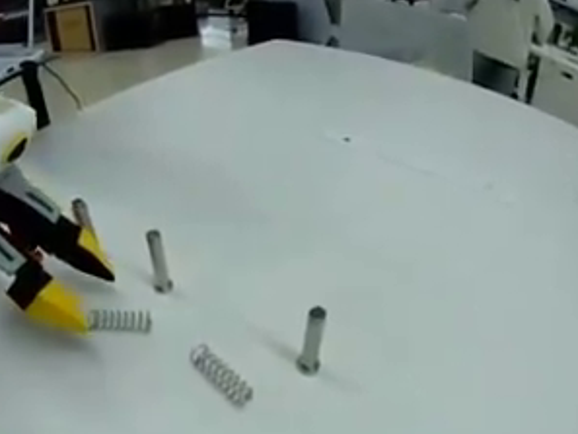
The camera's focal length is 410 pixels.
Tell me the distance between the camera and the surface at (503, 411).
1. 26 cm
2. 163 cm
3. 47 cm
4. 88 cm
Answer:
1. 26 cm
Tell me the distance between the camera and the surface at (164, 20).
1. 489 cm
2. 728 cm
Answer:
1. 489 cm
Tell me the distance between the camera and the surface at (386, 115).
1. 70 cm
2. 35 cm
Answer:
1. 70 cm
Tell me the distance between the camera and the surface at (220, 327).
1. 31 cm
2. 18 cm
Answer:
1. 31 cm
Tell me the distance between the camera and the surface at (269, 71).
1. 194 cm
2. 90 cm
3. 895 cm
4. 417 cm
Answer:
2. 90 cm
Tell me the distance between the camera and the surface at (335, 294).
1. 18 cm
2. 5 cm
3. 34 cm
4. 9 cm
Answer:
3. 34 cm
What's the distance from my viewpoint to the surface at (82, 207)?
1. 21 cm
2. 34 cm
Answer:
2. 34 cm
